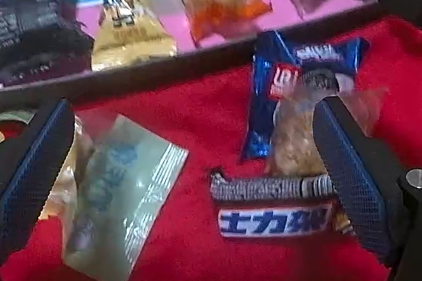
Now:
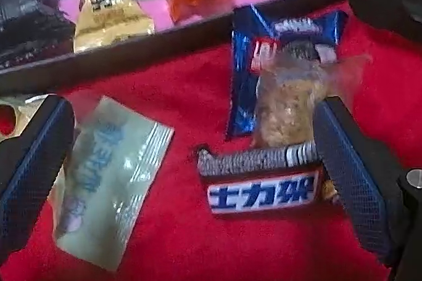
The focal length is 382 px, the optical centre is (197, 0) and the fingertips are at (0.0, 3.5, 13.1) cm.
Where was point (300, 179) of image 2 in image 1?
[313, 210]
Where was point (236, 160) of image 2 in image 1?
[250, 187]
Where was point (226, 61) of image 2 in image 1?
[245, 84]
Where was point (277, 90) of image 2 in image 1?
[295, 118]
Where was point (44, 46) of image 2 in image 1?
[60, 59]
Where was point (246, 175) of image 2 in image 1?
[259, 203]
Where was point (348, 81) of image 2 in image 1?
[366, 113]
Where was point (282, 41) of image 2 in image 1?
[303, 69]
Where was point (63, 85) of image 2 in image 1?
[77, 101]
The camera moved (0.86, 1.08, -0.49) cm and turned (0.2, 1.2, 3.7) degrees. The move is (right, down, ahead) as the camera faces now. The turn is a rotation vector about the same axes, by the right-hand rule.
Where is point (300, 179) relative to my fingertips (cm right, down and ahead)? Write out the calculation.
Same point in image 1: (313, 210)
Lens distortion: too large to triangulate
Depth ≈ 14.6 cm
Right of the camera ≈ 4.4 cm
Down from the camera ≈ 7.6 cm
From the fingertips = (right, down, depth) − fingertips = (4.4, 7.6, 14.6) − (0.0, 3.5, 13.1) = (4.4, 4.1, 1.5) cm
Would closing now pinch that exact spot? no
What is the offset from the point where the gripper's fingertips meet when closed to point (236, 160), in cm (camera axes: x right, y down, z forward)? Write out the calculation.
Same point in image 1: (250, 187)
Lens distortion: too large to triangulate
Depth ≈ 16.1 cm
Right of the camera ≈ 1.8 cm
Down from the camera ≈ 7.2 cm
From the fingertips = (right, down, depth) − fingertips = (1.8, 7.2, 16.1) − (0.0, 3.5, 13.1) = (1.8, 3.7, 3.0) cm
Would closing now pinch that exact spot? no
